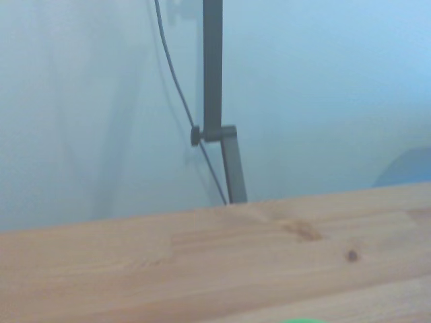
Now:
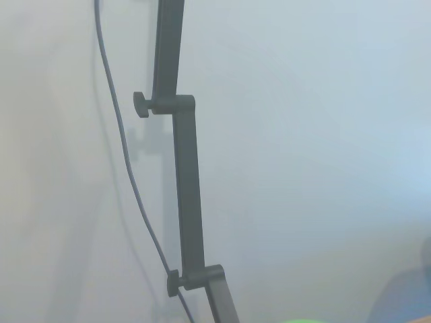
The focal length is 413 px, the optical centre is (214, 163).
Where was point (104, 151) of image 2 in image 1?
[146, 17]
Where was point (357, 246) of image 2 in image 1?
[374, 119]
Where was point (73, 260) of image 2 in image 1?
[121, 106]
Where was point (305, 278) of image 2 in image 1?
[318, 142]
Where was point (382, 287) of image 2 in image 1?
[392, 157]
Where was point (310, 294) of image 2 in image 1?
[321, 155]
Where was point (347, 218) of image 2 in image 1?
[369, 93]
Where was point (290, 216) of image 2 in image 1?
[312, 87]
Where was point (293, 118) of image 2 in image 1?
out of view
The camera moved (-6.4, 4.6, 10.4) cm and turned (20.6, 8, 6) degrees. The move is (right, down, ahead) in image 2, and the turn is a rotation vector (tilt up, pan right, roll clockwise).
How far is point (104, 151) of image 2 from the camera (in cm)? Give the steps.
In image 1: (146, 17)
Lens distortion: small
Corrected for the turn = (146, 17) rotated by (-20.6, -8, -6) degrees = (83, 180)
Shift in y = 180 - 151 = 29 px
Pixels from centre = 180 - 163 = 17 px
Depth = (focal length * move down - pixels from centre * move ahead) / shift = (413 * 4.6 - 17 * 10.4) / 29 = (1899.8 - 176.8) / 29 = 1723 / 29 = 59.4 cm
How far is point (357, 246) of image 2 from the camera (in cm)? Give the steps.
In image 1: (374, 119)
Lens distortion: small
Corrected for the turn = (374, 119) rotated by (-20.6, -8, -6) degrees = (315, 255)
Shift in x = 315 - 357 = -42 px
Pixels from centre = 315 - 214 = 101 px
Depth = (focal length * move right - pixels from centre * move ahead) / shift = (413 * (-6.4) - 101 * 10.4) / (-42) = (-2643.2 - 1050.4) / (-42) = -3693.6 / (-42) = 87.9 cm
